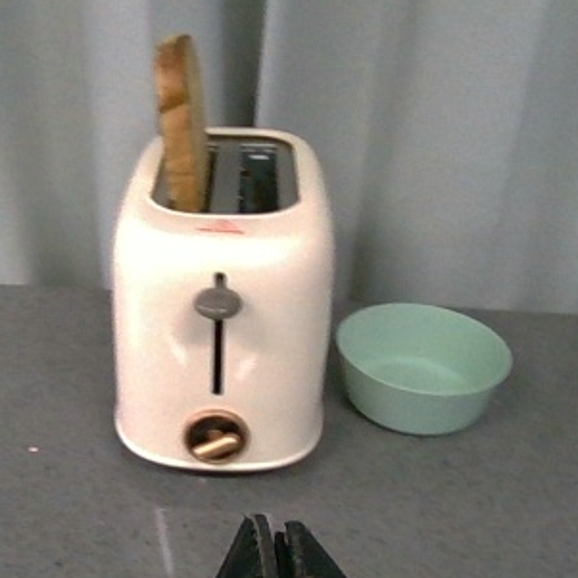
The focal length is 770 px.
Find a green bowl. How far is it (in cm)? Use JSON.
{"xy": [423, 365], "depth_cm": 59.5}
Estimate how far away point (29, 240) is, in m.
0.70
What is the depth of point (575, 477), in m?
0.50
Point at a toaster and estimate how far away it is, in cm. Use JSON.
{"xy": [223, 289], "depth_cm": 39.7}
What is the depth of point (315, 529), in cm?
45.6
